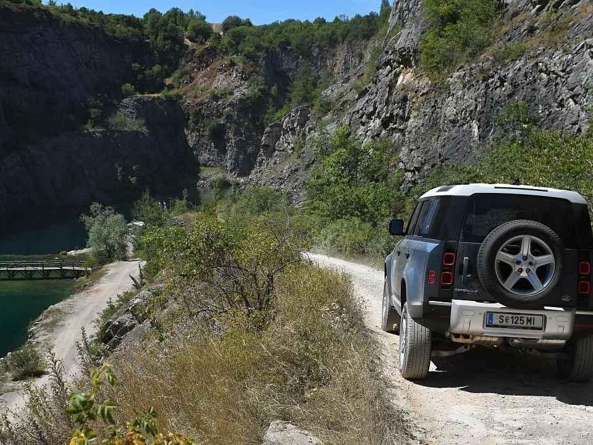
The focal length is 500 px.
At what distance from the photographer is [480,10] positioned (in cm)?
4378

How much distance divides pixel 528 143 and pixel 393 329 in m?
20.8

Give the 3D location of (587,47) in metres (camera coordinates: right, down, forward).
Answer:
(15.62, -9.42, 27.37)

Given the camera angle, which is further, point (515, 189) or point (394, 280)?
point (394, 280)

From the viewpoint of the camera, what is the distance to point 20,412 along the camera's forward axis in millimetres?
15231

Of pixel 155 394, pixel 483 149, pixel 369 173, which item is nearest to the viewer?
pixel 155 394

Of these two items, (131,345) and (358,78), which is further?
(358,78)

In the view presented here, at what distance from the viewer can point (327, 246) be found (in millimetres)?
24123

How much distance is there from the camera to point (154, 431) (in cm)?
253

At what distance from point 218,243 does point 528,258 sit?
16.6 feet

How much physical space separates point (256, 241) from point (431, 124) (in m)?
35.8

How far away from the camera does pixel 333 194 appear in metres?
31.9

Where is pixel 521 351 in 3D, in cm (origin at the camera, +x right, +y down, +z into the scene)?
(266, 153, 600)

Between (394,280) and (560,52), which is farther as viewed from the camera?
(560,52)

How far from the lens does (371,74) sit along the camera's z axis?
66.2m

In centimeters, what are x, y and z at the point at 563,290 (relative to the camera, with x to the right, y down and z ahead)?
(258, 66, 493)

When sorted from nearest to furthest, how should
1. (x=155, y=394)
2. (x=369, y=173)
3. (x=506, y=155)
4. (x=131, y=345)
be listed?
(x=155, y=394) < (x=131, y=345) < (x=506, y=155) < (x=369, y=173)

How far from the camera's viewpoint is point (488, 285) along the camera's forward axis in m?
4.88

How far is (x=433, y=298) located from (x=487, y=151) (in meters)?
30.4

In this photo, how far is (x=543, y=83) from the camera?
30.4 meters

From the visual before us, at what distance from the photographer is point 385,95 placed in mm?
51446

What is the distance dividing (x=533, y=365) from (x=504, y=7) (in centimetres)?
4430

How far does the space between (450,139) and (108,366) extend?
37781 mm
